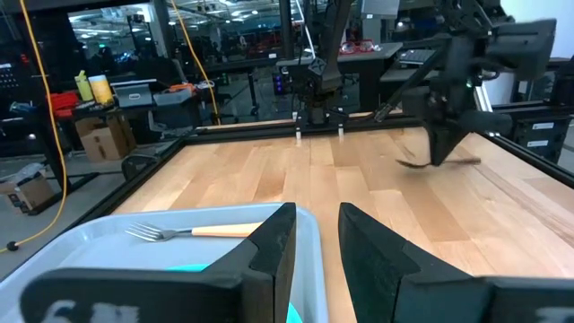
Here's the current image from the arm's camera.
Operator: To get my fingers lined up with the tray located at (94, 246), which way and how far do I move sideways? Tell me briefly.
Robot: Looks like 290 millimetres to the left.
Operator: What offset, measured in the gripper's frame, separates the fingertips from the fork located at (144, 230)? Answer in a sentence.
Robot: Move 231 millimetres to the left, 189 millimetres down and 281 millimetres forward.
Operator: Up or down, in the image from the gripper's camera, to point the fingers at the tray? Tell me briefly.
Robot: Down, toward the tray.
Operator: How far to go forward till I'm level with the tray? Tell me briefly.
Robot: Looks like 249 millimetres.
